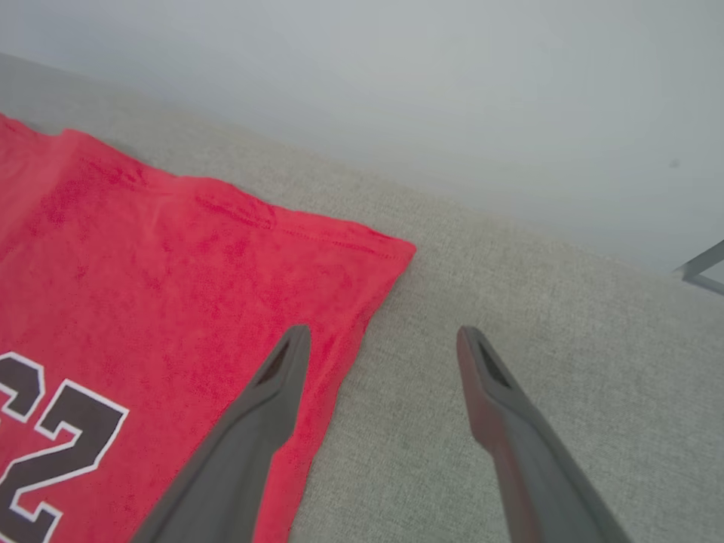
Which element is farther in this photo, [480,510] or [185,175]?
[185,175]

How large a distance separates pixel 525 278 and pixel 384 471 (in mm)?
149

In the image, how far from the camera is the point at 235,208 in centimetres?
26.3

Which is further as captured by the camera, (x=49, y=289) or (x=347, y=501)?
(x=49, y=289)

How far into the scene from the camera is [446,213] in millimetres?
272

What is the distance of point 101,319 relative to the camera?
0.735 ft

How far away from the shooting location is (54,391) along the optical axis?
207mm

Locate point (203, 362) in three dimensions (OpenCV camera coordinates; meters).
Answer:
(-0.089, 0.051, 0.213)

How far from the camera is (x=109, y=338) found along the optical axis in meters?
0.219

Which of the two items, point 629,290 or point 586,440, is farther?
point 629,290

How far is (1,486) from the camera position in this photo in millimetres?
189

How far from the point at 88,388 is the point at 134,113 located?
0.746 ft

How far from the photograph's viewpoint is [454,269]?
0.247m

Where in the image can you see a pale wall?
(461, 97)

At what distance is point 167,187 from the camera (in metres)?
0.273

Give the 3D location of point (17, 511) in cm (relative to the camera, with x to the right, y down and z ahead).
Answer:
(-17.2, 12.0, 18.4)

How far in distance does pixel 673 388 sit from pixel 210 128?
37.8cm

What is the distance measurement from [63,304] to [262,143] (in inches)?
6.92
